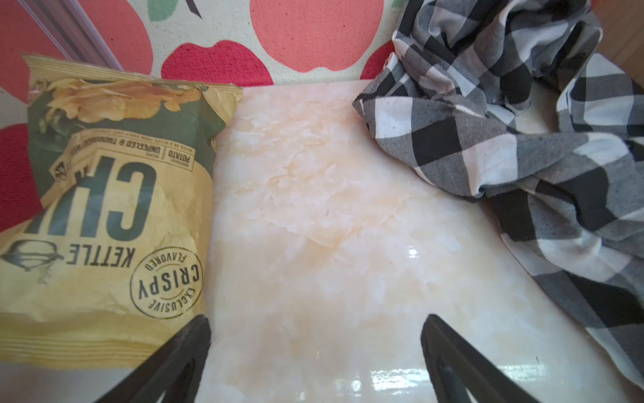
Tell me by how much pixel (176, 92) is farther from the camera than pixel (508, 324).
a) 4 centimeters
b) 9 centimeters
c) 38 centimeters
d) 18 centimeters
a

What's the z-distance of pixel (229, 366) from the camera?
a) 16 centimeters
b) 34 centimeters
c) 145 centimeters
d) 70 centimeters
a

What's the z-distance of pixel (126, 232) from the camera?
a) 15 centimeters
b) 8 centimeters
a

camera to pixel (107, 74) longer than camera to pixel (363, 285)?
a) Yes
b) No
a

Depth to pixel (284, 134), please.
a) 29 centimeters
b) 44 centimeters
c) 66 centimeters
a

